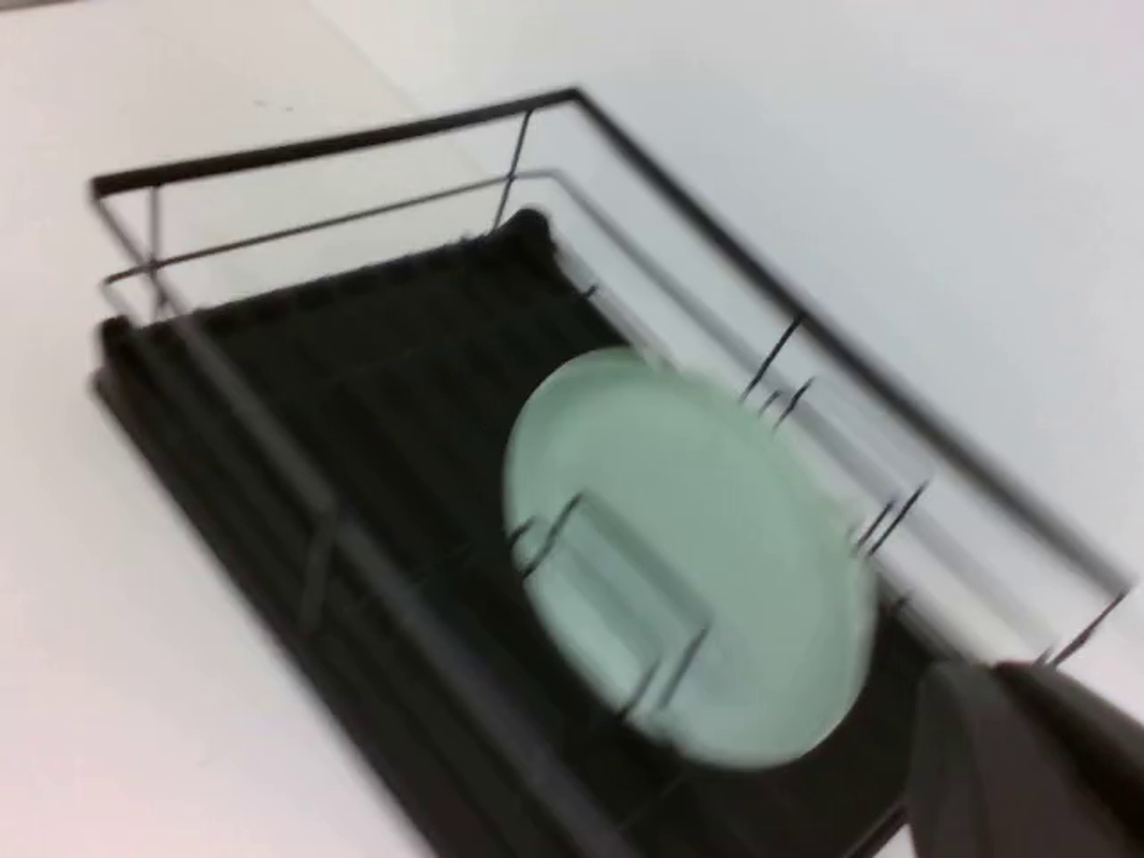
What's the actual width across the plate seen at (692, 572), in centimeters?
Approximately 19.6 cm

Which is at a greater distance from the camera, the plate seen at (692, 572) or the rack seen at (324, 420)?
The rack

